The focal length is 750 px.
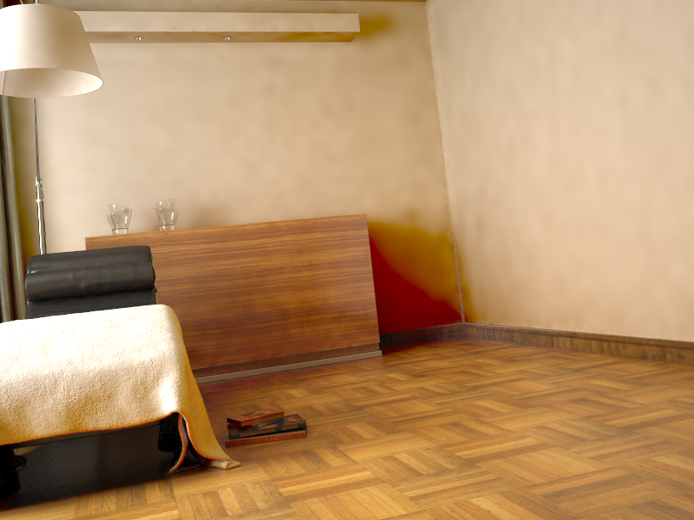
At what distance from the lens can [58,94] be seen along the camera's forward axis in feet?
10.3

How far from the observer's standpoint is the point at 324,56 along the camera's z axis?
17.0ft

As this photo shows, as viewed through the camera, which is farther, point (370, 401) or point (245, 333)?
point (245, 333)

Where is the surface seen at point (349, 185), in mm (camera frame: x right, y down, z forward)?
(18, -520, 5201)

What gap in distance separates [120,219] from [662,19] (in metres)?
3.10

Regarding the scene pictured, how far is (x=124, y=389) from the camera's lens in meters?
2.30

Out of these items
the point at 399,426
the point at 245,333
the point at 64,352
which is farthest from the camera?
the point at 245,333

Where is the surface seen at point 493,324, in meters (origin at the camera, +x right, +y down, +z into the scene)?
(0.96, 0.42, 4.98)

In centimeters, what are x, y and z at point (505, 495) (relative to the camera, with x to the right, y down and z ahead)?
(37, 55, 182)

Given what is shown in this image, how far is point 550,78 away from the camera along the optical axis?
4.00 meters

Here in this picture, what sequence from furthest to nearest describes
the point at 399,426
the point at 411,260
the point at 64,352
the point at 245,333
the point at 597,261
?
the point at 411,260 → the point at 245,333 → the point at 597,261 → the point at 399,426 → the point at 64,352

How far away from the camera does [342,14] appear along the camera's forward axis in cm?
499

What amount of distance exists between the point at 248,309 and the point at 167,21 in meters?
1.88

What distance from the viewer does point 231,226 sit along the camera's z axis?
4.52 meters

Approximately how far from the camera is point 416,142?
17.6ft

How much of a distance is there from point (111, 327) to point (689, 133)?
240 centimetres

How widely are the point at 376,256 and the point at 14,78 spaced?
278cm

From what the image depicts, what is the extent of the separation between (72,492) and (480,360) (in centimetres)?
232

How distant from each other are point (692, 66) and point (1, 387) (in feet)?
9.15

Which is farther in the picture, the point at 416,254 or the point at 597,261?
the point at 416,254

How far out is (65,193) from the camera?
4.68m

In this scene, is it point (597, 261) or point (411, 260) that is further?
point (411, 260)

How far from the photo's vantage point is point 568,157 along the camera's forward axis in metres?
3.92
